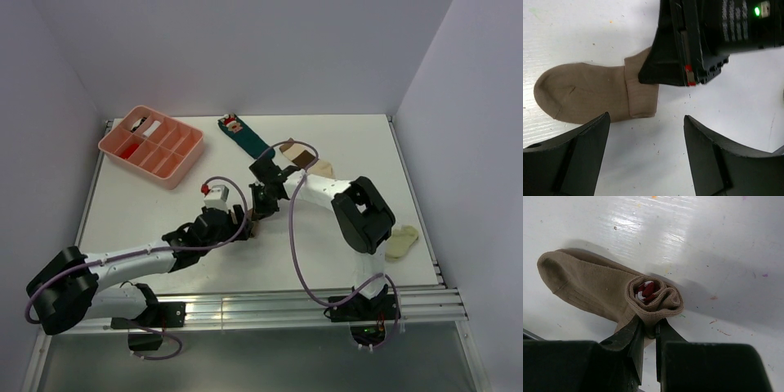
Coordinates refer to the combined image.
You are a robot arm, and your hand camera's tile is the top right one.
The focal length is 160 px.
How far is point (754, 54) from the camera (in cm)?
37.9
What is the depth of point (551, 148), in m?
0.069
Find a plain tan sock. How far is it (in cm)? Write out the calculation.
Location: (584, 96)
Edges: (538, 104), (641, 83)
Size in pixels = √((641 - 538)² + (104 - 83)²) = 105 px
Real size ≈ 12.5 cm
Distance = focal length · real size / size in pixels = 160 · 12.5 / 105 = 19.0 cm
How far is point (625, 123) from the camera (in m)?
0.227
